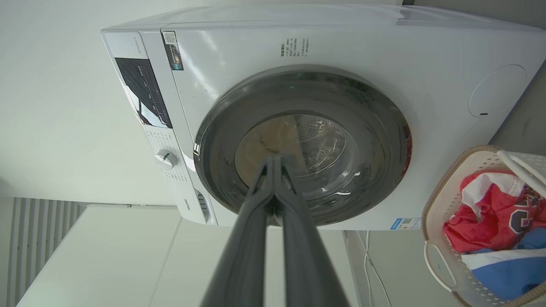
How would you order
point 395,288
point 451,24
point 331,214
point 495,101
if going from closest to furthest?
point 451,24
point 495,101
point 331,214
point 395,288

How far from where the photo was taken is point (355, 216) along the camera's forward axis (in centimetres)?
65.4

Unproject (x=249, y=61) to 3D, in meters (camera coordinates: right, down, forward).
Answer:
(-0.039, -0.158, 0.375)

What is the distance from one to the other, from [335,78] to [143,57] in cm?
35.8

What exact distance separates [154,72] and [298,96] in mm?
286

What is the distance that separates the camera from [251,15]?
1.349ft

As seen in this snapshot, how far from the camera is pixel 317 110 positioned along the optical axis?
0.399 metres

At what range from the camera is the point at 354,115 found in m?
0.396

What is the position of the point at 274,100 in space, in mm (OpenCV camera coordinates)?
(5, -89, 379)

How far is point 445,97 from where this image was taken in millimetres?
405

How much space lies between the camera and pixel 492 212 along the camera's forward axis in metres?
0.415

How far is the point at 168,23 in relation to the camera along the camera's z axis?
37.1cm

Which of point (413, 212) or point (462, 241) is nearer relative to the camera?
point (462, 241)

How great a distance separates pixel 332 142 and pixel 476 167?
30.1 centimetres

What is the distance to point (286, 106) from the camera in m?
0.391

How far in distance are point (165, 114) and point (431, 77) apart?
54.5 cm

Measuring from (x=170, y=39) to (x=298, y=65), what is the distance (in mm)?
228

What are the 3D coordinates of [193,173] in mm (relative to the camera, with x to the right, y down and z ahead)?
(-216, 65, 575)

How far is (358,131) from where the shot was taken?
43.1cm

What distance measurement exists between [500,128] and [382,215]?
1.196 ft

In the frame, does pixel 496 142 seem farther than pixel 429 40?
Yes

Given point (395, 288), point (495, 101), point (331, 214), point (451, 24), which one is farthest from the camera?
point (395, 288)

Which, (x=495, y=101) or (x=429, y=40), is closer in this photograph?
(x=429, y=40)
